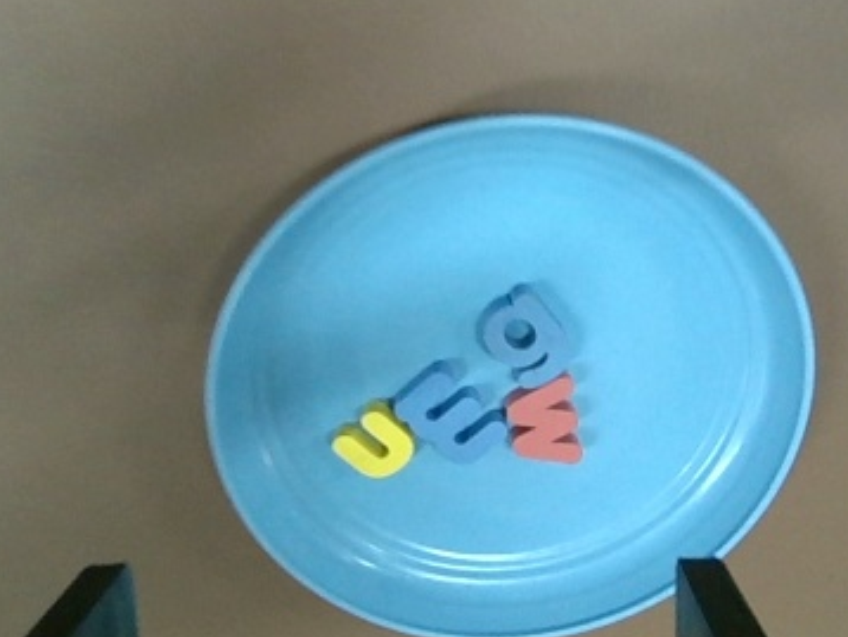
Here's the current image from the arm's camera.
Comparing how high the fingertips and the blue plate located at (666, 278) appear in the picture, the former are lower.
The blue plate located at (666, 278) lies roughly 166 mm from the fingertips.
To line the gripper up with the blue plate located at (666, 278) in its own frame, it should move 77 mm right and 31 mm up.
